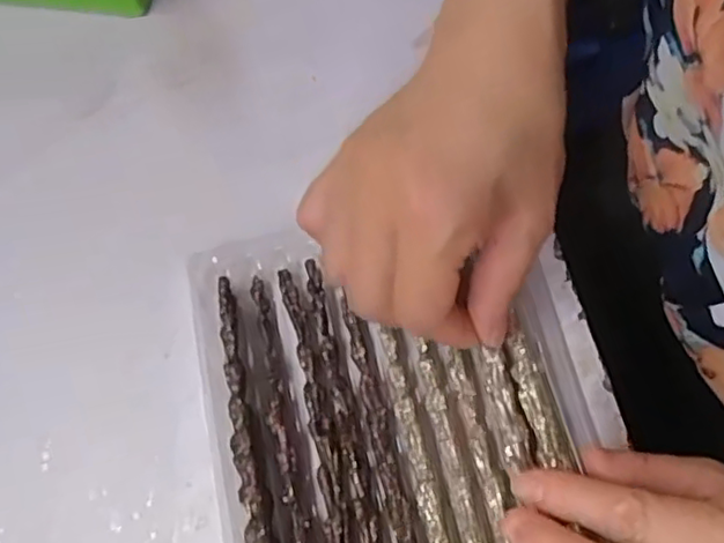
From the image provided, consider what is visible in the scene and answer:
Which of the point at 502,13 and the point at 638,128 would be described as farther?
the point at 638,128

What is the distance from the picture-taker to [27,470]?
31.9cm

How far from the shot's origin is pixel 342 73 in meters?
0.394

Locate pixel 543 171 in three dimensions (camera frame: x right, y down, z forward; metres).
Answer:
(0.069, -0.038, 0.268)

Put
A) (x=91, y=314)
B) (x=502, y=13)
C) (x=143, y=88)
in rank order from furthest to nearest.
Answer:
1. (x=143, y=88)
2. (x=91, y=314)
3. (x=502, y=13)

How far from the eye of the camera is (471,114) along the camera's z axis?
0.826ft

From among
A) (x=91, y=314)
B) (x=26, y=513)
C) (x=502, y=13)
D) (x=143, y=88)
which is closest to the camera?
(x=502, y=13)

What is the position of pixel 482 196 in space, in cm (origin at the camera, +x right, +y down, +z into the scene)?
(4.3, -2.6, 25.2)

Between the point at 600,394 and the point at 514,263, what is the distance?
0.078 metres

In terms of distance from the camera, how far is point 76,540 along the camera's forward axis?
306 millimetres

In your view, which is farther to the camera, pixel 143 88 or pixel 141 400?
pixel 143 88

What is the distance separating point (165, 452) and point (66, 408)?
0.047 metres

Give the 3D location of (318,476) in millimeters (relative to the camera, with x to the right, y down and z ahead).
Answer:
(-16, 83, 300)

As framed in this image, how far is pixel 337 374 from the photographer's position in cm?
31.5

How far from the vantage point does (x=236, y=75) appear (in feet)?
1.282

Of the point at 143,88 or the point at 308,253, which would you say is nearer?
the point at 308,253

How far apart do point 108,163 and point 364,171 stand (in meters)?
0.164

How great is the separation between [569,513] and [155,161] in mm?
252

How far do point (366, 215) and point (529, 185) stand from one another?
61 millimetres

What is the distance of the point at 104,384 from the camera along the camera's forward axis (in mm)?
333

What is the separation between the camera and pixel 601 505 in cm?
25.0

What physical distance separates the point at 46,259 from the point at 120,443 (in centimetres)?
9.8

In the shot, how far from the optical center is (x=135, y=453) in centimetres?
31.9
